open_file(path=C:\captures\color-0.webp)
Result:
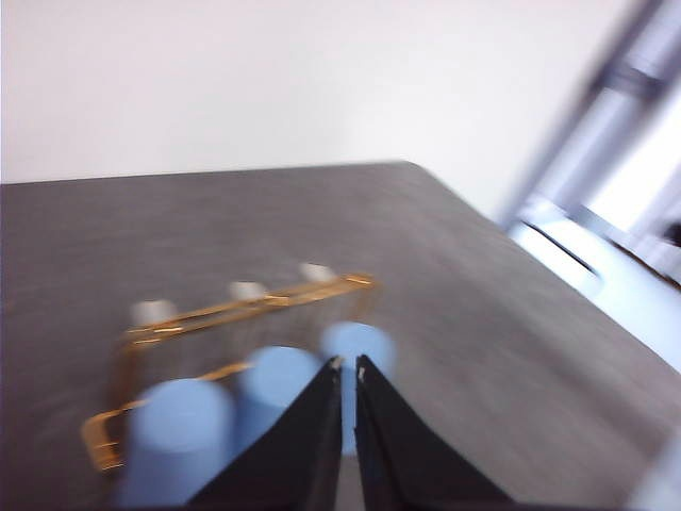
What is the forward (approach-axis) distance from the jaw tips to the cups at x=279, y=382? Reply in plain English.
Close to 8.3 inches.
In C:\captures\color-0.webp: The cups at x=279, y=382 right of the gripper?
No.
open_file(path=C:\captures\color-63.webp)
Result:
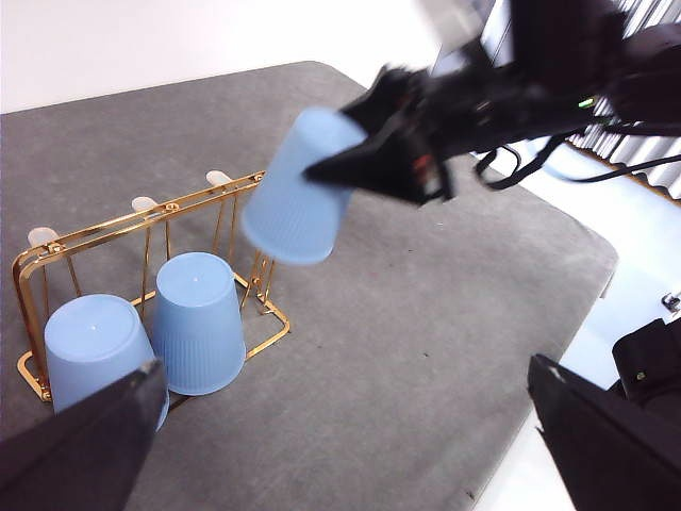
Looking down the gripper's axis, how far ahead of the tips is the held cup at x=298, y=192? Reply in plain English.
9.1 inches forward.
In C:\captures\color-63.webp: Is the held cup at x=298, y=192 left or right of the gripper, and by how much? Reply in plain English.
It's 1.4 inches left.
